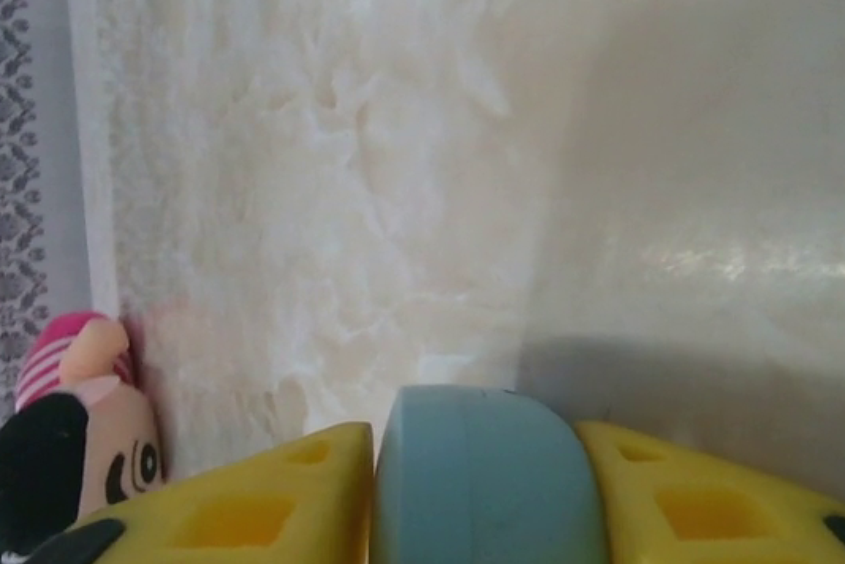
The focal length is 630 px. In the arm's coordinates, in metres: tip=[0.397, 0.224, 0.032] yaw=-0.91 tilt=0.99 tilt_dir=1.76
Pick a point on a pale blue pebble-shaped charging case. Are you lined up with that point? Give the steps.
Pale blue pebble-shaped charging case: at (478, 466)
Spot straight below the gripper: (571, 422)
Gap right in the picture ≈ 0.015 m, after correcting for the viewing angle (in raw pixels, the point is left of the landing spot)
Gap up in the picture ≈ 0.006 m, after correcting for the viewing angle (in raw pixels, the point is below the landing spot)
Picture right, in the arm's axes = (cos(yaw), sin(yaw)) = (cos(-0.91), sin(-0.91)) = (0.614, -0.790)
Picture up, in the arm's axes = (-sin(yaw), cos(yaw)) = (0.790, 0.614)
Move = gap right × picture right + gap up × picture up = 0.015 × (0.614, -0.790) + 0.006 × (0.790, 0.614) = (0.014, -0.008) m
New position = tip + move = (0.397, 0.224) + (0.014, -0.008) = (0.411, 0.216) m
Length of the move = √(0.014² + (-0.008)²) = 0.016 m
Lined up (within 0.02 m)? 0.016 < 0.02, so yes
